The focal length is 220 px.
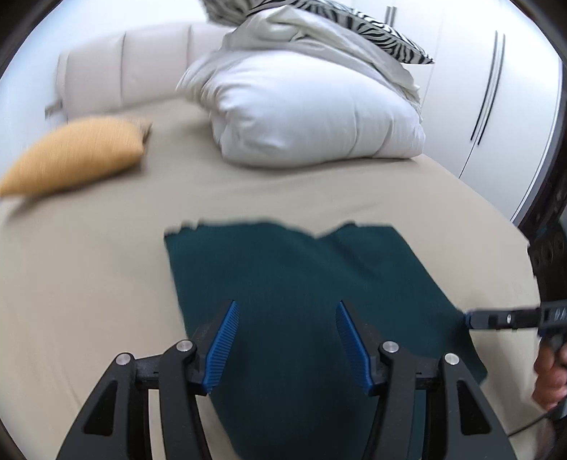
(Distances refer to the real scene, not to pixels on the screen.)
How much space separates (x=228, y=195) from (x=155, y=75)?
131.8 centimetres

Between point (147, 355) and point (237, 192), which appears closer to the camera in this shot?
point (147, 355)

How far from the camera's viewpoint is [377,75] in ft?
1.278

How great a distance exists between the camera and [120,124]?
1.160 feet

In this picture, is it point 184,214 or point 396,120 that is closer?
point 184,214

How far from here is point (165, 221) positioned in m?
0.266

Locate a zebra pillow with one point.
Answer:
(340,21)

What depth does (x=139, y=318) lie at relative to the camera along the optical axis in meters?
0.159

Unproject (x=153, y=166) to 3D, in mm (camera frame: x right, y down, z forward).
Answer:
(-270, -136, 391)

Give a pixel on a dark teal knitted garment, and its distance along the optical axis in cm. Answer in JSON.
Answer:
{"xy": [304, 284], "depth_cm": 19.3}

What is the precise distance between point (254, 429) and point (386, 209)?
36.9cm

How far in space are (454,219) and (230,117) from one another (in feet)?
1.664

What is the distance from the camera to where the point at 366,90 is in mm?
362

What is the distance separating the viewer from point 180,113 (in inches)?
32.49

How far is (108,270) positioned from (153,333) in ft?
0.337

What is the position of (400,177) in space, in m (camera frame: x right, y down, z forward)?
(0.293, -0.137, 0.492)

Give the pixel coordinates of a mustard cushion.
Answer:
(76, 158)

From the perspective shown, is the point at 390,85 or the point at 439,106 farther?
the point at 439,106

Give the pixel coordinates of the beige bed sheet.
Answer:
(87,284)

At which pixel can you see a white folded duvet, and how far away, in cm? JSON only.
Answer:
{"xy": [315, 115], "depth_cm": 33.5}

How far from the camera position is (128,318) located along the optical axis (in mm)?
156

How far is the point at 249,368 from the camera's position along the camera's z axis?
136 millimetres
